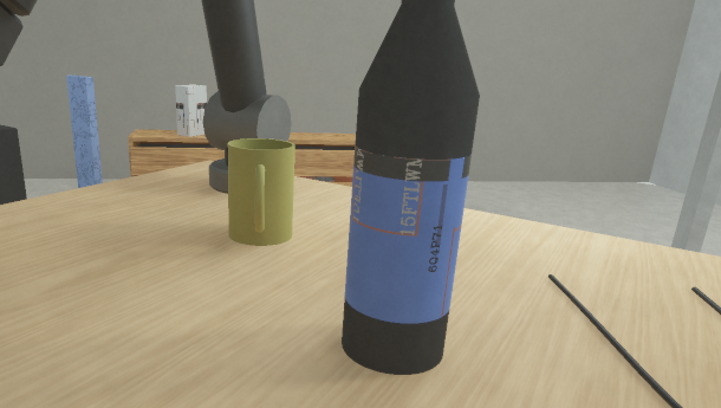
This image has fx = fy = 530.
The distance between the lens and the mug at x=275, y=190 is 22.5 inches.
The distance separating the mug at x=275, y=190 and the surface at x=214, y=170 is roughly 9.6 inches.
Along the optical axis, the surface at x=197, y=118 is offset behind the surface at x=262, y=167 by 53.3 inches.
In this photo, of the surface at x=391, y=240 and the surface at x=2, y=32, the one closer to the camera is the surface at x=391, y=240.
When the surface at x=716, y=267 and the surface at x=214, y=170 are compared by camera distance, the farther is the surface at x=214, y=170.
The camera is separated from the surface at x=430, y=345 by 14.5 inches.
